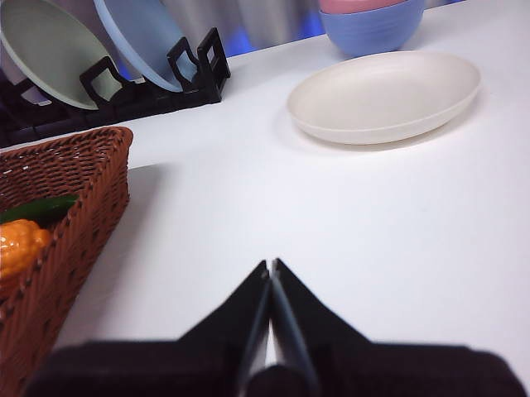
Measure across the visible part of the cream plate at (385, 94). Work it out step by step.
Real size ≈ 18.7 cm
Opposite edges: (290, 114), (479, 82)
Apparent size = sqrt((479 - 290)^2 + (114 - 82)^2) = 192 px
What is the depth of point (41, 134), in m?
0.608
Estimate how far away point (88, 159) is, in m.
0.386
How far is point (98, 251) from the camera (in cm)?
32.3
